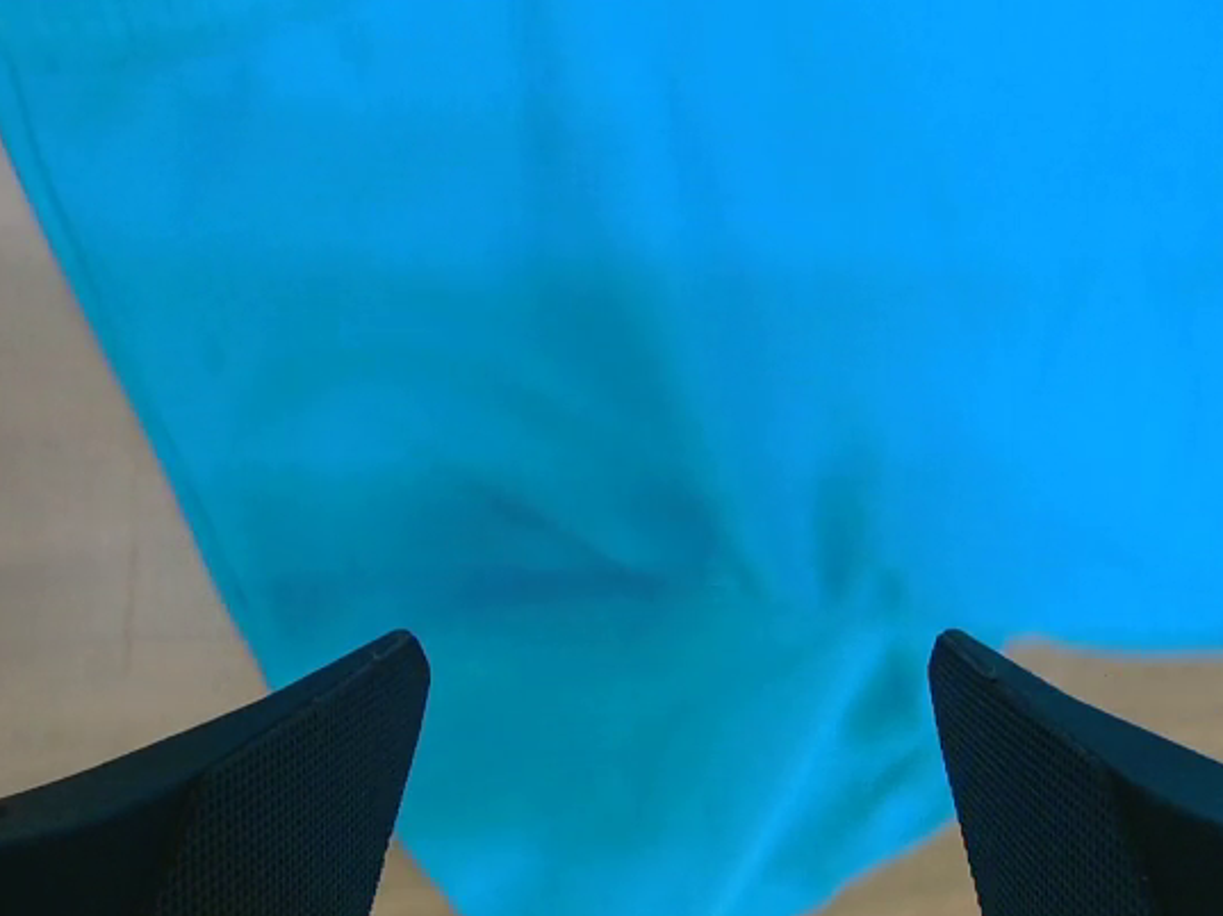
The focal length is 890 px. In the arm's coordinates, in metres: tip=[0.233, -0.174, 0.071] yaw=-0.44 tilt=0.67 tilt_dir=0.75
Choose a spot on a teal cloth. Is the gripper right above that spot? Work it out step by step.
Teal cloth: at (675, 349)
Spot straight below the gripper: (610, 559)
Error right in the image ≈ 0.016 m
Error up in the image ≈ 0.046 m
Image right, in the arm's axes = (cos(yaw), sin(yaw)) = (cos(-0.44), sin(-0.44)) = (0.905, -0.426)
Image up, in the arm's axes = (-sin(yaw), cos(yaw)) = (0.426, 0.905)
Move = error right × image right + error up × image up = 0.016 × (0.905, -0.426) + 0.046 × (0.426, 0.905) = (0.034, 0.035) m
New position = tip + move = (0.233, -0.174) + (0.034, 0.035) = (0.267, -0.139) m
Length of the move = √(0.034² + 0.035²) = 0.049 m
Lined up (within 0.02 m)? 0.049 ≥ 0.02, so no
